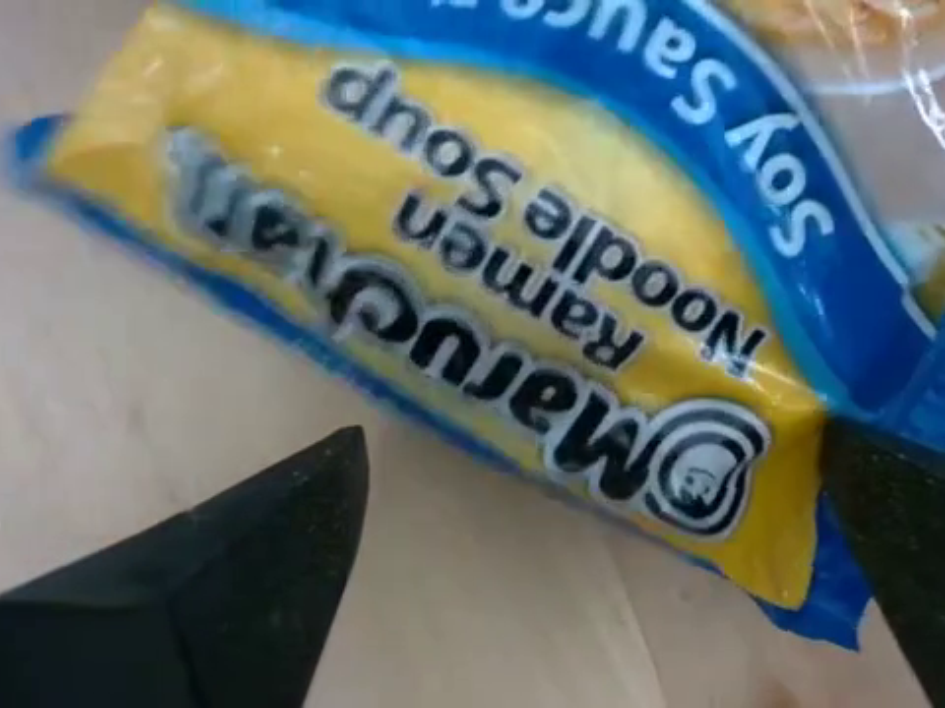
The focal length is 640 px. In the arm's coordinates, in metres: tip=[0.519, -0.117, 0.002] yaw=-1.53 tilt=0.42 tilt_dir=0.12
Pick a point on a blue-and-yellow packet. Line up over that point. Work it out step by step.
Blue-and-yellow packet: pixel (497, 335)
Going straight down, the gripper lands at: (598, 465)
Error right in the picture: about -0.015 m
Error up in the picture: about 0.020 m
Picture right, in the arm's axes = (cos(yaw), sin(yaw)) = (cos(-1.53), sin(-1.53)) = (0.041, -0.999)
Picture up, in the arm's axes = (-sin(yaw), cos(yaw)) = (0.999, 0.041)
Move = error right * picture right + error up * picture up = -0.015 * (0.041, -0.999) + 0.020 * (0.999, 0.041) = (0.019, 0.016) m
New position = tip + move = (0.519, -0.117) + (0.019, 0.016) = (0.538, -0.101) m
Distance to move = sqrt(0.019^2 + 0.016^2) = 0.025 m
Lined up before moving (within 0.02 m)? 0.025 >= 0.02, so no
